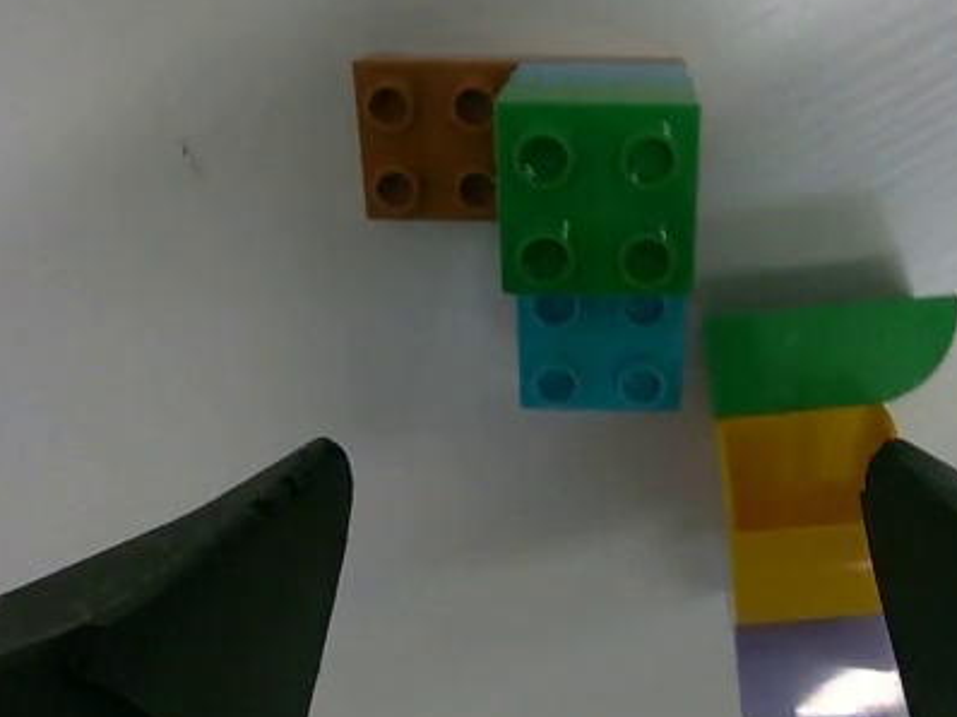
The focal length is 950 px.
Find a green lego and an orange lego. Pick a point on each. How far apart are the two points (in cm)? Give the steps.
Green lego: at (823, 354), depth ≈ 18.7 cm
Orange lego: at (421, 109), depth ≈ 18.1 cm
Difference in the image plane ≈ 9.1 cm
Depth difference = 18.7 − 18.1 = 0.6 cm
Total distance = √(difference in the image plane² + depth difference²) = √(9.1² + 0.6²) = 9.1 cm
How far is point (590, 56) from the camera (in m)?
0.187
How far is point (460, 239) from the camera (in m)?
0.202
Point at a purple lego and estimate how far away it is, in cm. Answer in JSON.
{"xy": [806, 670], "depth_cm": 17.5}
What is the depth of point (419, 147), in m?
0.184
